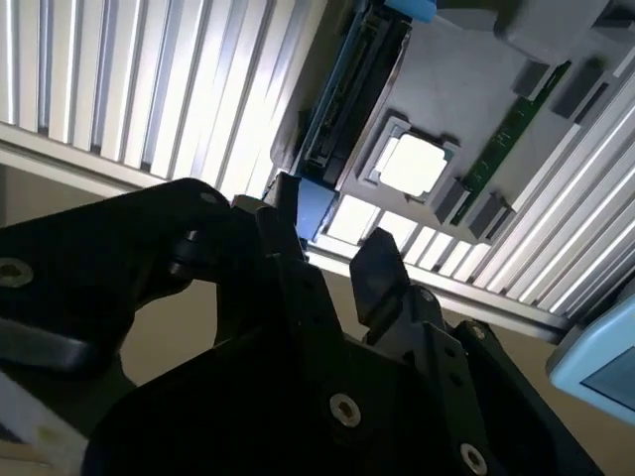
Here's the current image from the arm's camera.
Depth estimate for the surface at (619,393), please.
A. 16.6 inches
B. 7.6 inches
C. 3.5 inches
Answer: A
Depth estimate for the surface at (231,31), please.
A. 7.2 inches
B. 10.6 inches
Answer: B
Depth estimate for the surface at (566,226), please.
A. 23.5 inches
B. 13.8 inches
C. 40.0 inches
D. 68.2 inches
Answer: B
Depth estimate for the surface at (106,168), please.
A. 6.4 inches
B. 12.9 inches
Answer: B
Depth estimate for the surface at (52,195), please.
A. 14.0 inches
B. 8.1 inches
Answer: A
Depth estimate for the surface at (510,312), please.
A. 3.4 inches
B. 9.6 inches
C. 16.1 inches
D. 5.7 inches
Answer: C
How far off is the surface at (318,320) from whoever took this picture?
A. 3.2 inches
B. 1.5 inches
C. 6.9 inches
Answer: A
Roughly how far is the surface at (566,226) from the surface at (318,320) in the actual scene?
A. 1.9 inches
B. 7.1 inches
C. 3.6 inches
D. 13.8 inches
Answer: D
